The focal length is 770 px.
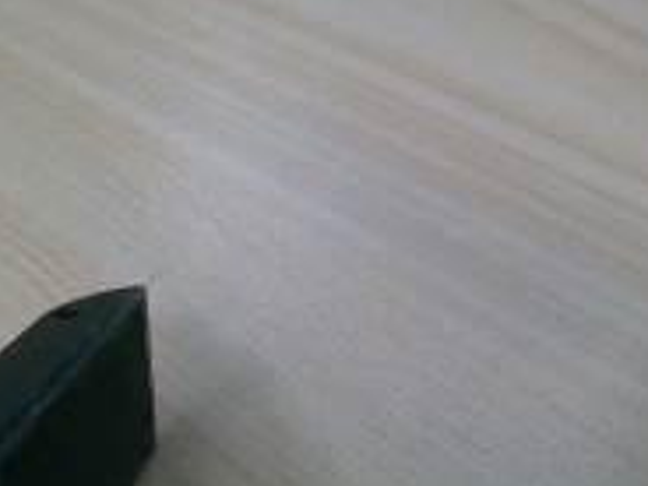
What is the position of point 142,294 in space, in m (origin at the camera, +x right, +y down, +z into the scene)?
(-0.021, 0.006, 0.088)

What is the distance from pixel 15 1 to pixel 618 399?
12.9cm

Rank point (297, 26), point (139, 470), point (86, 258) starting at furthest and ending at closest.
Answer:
point (297, 26) > point (86, 258) > point (139, 470)

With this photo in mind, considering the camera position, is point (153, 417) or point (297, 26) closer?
point (153, 417)

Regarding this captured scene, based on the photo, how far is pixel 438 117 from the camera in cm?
13.1

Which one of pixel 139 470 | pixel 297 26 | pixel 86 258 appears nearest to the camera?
pixel 139 470

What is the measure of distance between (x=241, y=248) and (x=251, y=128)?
0.024 meters

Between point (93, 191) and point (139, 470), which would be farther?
point (93, 191)

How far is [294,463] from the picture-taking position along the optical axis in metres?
0.102

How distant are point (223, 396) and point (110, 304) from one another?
0.094 feet

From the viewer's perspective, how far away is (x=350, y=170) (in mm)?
126

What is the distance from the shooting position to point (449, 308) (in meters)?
0.112

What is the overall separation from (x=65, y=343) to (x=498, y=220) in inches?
2.76

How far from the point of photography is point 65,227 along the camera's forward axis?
0.123m

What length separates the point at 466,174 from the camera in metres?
0.124

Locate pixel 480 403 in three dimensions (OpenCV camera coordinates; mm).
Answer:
(22, 22, 104)

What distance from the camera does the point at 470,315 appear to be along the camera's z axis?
11.1cm

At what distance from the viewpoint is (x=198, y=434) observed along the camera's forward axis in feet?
0.342

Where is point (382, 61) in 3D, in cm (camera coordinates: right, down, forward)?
(1.1, -3.2, 13.8)

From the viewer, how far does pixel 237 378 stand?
108 mm

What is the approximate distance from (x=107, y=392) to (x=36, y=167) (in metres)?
0.063

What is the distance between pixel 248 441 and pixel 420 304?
0.104 feet

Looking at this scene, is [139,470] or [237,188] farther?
[237,188]
